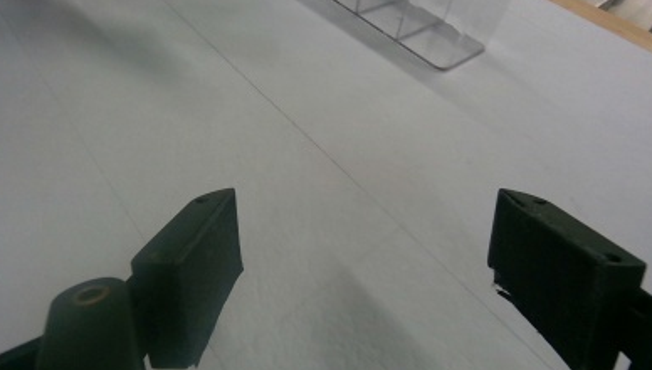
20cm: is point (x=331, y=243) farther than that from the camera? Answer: No
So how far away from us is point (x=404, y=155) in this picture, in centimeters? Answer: The camera is 19.6cm from point (x=404, y=155).
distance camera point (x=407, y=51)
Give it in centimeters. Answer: About 25.8cm from the camera.
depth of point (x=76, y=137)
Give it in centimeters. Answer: Around 17.8cm.
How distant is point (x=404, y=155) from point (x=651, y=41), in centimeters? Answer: About 34.7cm apart.
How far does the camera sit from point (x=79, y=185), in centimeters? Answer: Around 16.2cm.
